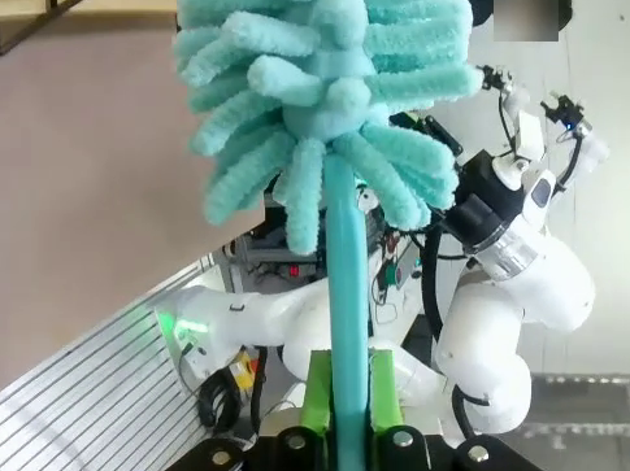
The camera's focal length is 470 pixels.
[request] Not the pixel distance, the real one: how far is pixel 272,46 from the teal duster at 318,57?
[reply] 1.1cm.
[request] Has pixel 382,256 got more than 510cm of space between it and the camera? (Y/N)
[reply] N.
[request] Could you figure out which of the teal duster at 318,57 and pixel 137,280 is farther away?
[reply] Pixel 137,280.
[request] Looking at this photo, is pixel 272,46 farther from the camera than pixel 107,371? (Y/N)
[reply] N.
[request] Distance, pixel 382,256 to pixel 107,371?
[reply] 149.3cm.
